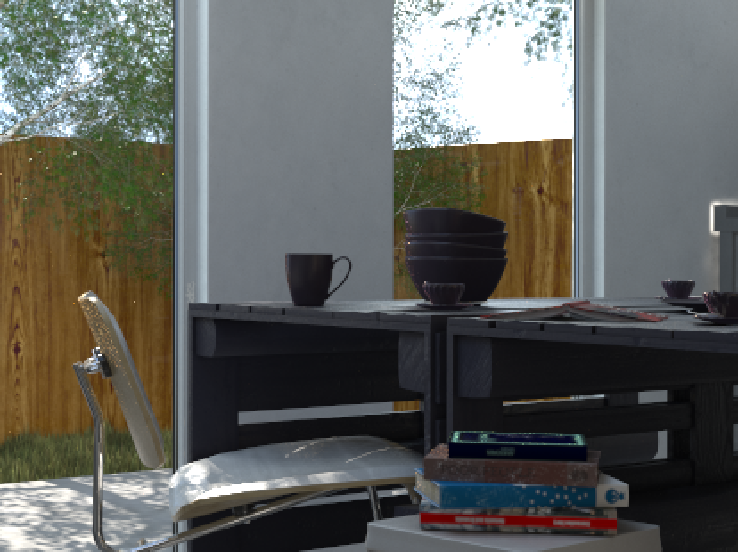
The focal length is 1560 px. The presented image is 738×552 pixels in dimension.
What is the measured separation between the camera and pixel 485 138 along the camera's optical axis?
5142 millimetres

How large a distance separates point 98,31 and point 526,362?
192cm

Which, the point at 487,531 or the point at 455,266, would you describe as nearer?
the point at 487,531

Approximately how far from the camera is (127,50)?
13.9ft

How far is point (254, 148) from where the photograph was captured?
442cm

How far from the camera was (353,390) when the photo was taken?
12.1ft

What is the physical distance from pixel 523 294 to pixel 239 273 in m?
1.24

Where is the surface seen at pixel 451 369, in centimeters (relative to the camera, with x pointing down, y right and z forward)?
(17, 14, 276)

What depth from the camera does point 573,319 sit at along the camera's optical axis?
9.09 ft

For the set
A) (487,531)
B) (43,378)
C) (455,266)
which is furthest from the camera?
(43,378)

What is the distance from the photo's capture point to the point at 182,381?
4.34 m

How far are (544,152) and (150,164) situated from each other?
1.59 metres

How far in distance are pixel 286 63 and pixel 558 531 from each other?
8.12 feet

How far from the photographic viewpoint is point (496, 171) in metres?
5.17

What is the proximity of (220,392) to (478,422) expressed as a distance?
0.81 meters

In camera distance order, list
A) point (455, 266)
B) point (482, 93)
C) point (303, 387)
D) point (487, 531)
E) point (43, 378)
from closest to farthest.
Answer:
point (487, 531), point (455, 266), point (303, 387), point (43, 378), point (482, 93)

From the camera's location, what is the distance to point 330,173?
4.61 metres

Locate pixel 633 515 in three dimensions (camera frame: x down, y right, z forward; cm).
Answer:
(45, 48, 294)

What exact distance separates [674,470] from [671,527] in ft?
0.65

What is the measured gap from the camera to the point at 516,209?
5.24m

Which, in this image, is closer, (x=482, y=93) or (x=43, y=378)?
(x=43, y=378)

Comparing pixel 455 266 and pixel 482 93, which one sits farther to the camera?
pixel 482 93

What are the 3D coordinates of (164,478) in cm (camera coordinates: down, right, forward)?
(57, -58, 435)
